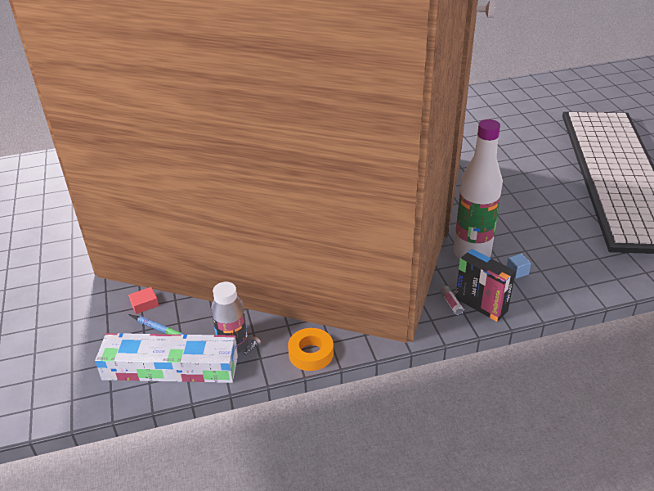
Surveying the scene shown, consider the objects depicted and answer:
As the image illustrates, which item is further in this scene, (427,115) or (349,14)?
(427,115)

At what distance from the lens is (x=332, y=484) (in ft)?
5.188

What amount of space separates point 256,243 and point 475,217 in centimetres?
33.6

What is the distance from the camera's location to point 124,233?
3.396ft

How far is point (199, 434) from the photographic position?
1691 millimetres

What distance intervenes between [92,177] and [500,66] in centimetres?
252.5

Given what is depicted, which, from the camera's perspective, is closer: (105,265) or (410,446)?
(105,265)

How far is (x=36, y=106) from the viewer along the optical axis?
9.753 feet

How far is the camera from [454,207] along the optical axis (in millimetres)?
1235

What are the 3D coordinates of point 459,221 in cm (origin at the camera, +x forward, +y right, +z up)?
(109.5, 20.3, 3.7)

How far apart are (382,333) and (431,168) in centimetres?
26.0

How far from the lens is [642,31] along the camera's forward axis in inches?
133.88

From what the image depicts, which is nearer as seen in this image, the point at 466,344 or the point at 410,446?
the point at 466,344

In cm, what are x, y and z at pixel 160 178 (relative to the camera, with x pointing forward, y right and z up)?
(94.5, -22.1, 8.8)

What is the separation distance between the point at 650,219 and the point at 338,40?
69.2cm

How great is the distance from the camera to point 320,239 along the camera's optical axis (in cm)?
92.4

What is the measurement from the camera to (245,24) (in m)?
0.765
